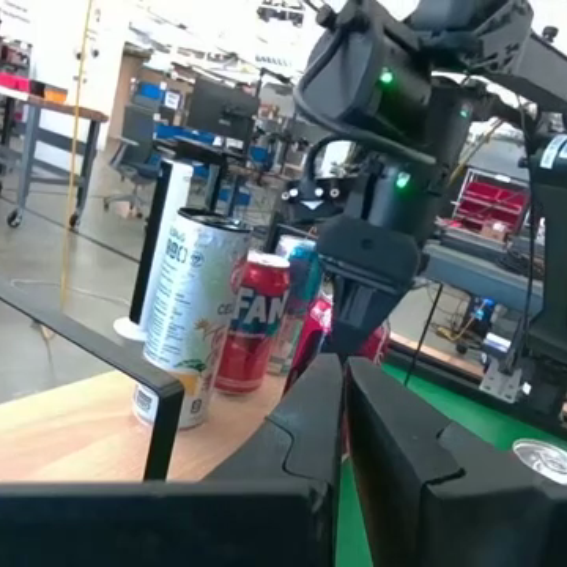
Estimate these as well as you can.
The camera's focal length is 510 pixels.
- fingertips to the red Coca-Cola can at pixel (255, 323): 32cm
